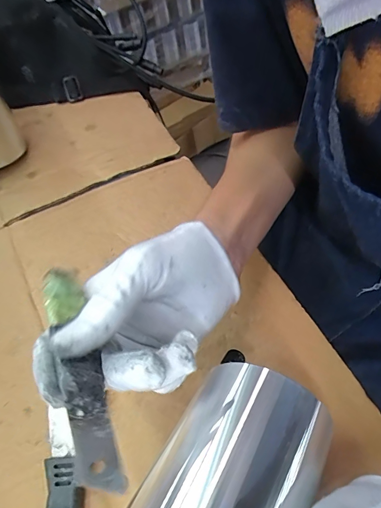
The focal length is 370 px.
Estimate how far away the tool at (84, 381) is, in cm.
18.2
